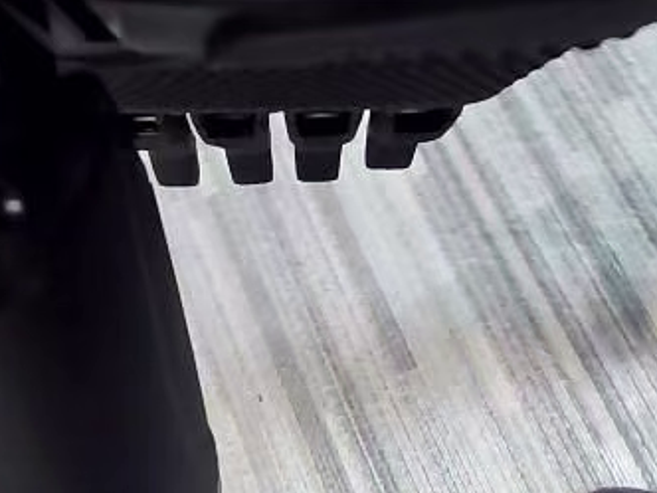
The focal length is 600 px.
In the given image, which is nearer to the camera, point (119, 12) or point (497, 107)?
point (119, 12)

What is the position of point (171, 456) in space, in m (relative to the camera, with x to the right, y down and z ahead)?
(-0.017, 0.023, 0.063)

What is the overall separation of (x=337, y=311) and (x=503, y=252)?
17.9 centimetres

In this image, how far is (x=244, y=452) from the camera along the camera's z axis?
2.235ft

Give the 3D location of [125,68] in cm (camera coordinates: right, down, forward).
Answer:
(-2.1, -1.9, 6.1)

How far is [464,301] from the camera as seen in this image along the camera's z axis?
0.608 metres

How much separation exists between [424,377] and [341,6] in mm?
589

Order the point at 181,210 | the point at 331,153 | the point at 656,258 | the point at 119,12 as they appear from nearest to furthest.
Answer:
1. the point at 119,12
2. the point at 331,153
3. the point at 656,258
4. the point at 181,210

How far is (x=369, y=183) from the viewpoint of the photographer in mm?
655

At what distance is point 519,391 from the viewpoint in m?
0.584

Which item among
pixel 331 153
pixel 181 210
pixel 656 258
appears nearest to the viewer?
pixel 331 153

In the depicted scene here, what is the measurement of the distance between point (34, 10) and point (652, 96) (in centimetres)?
62.0

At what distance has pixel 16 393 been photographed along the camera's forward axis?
0.153 feet

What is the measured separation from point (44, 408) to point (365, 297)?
0.601m

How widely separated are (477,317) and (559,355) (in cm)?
7.7

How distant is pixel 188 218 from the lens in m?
0.743

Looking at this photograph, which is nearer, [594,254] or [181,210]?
[594,254]

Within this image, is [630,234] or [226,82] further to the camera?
[630,234]

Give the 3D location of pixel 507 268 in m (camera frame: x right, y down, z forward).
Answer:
(0.169, 0.021, 0.598)

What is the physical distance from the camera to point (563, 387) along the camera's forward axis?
22.53 inches

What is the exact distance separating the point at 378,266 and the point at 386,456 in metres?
0.196

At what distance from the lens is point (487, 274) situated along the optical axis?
0.603 m

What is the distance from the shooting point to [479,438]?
23.28 inches
